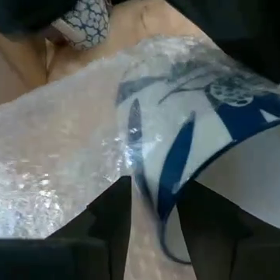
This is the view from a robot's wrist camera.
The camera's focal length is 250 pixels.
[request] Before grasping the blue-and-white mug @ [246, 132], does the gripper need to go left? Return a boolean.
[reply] false
